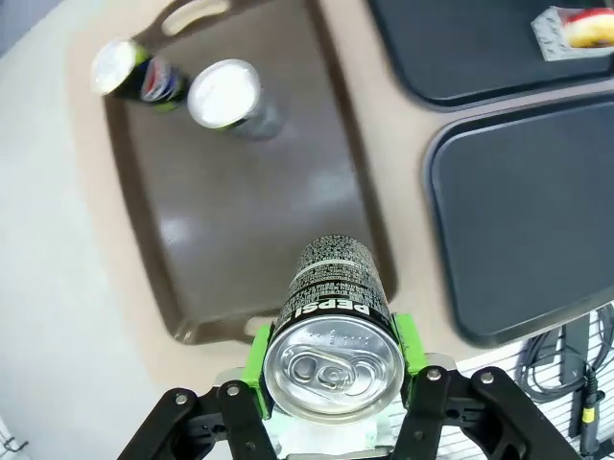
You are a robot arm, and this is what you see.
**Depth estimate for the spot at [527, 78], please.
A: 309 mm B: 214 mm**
A

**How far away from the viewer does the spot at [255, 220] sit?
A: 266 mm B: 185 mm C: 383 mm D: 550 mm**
C

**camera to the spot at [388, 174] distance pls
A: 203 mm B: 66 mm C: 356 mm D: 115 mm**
C

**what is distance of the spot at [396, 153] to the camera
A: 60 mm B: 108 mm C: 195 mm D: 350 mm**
D

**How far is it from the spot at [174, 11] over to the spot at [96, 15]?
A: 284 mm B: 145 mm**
B

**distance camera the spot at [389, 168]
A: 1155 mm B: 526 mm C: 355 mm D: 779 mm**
C

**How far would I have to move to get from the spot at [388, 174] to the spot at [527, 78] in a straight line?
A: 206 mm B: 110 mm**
A

